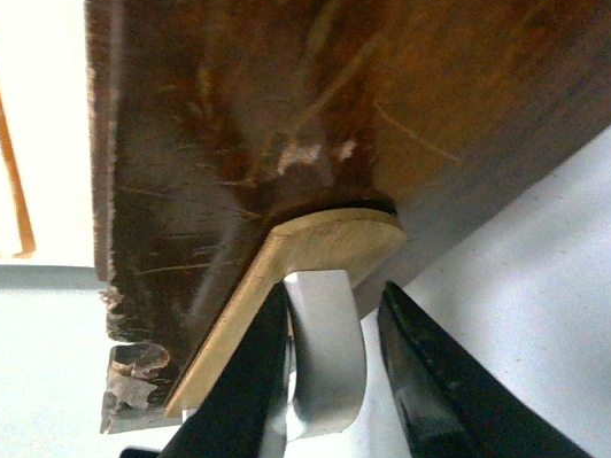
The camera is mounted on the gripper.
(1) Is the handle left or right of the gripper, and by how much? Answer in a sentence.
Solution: Taken left-right from the claw, the handle is located 0.001 metres right.
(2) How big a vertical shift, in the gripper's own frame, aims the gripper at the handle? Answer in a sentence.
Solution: Aligning the fingers with the handle, as seen in the wrist camera, takes a vertical move of 0.002 metres down.
